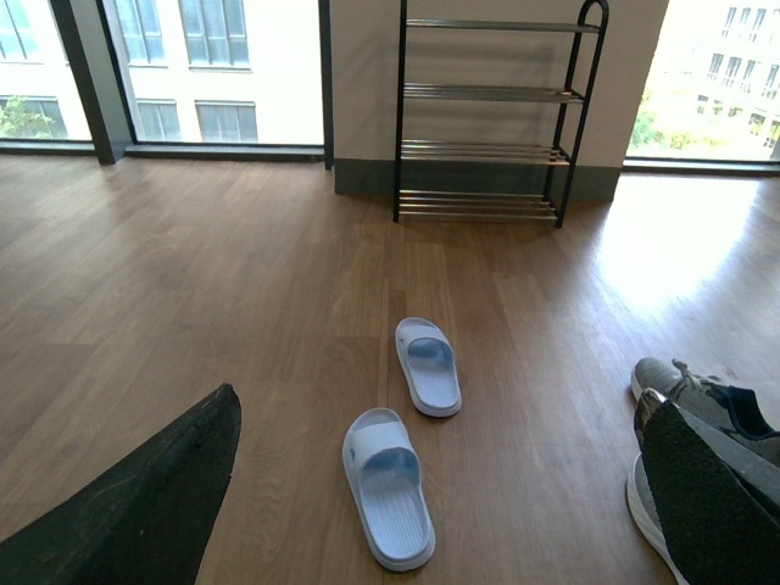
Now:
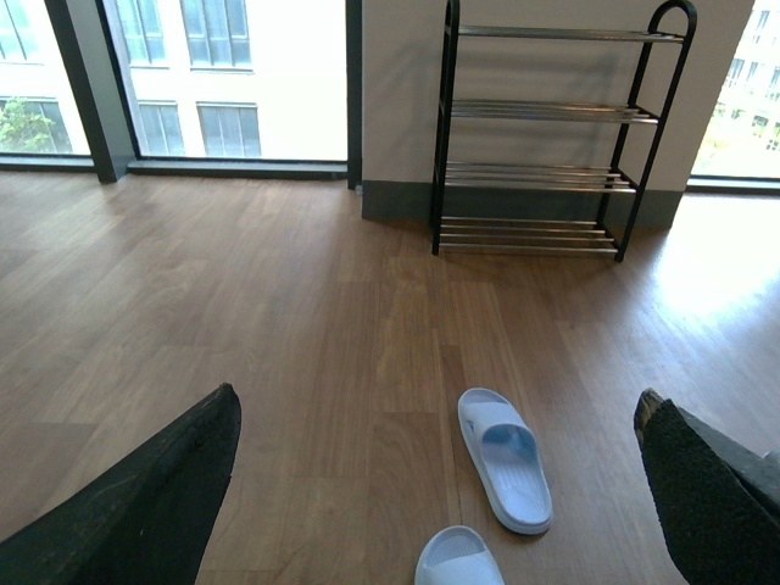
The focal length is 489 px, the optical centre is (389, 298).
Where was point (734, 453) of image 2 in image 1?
on the gripper
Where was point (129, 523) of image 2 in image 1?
on the gripper
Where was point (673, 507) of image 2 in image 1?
on the gripper
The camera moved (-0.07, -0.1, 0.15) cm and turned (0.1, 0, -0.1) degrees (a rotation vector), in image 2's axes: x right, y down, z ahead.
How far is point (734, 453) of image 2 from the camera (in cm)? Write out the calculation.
Match in image 1: it moves with the camera, so can't triangulate
Depth: about 7.7 cm
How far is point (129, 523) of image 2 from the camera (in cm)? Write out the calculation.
Match in image 1: it moves with the camera, so can't triangulate
Depth: about 6.5 cm
